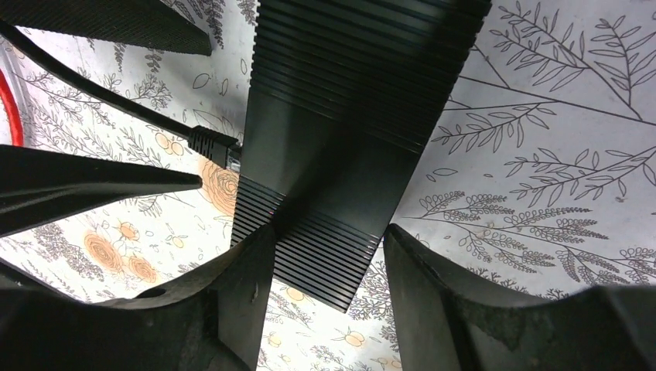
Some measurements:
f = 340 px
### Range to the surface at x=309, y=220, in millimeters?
139 mm

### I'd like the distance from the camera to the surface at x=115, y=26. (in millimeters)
121 mm

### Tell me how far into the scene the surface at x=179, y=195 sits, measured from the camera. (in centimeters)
20.4 cm

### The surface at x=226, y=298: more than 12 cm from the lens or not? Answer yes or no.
no

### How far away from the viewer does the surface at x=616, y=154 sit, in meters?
0.111 m

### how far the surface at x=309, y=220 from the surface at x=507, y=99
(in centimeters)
8.7 cm

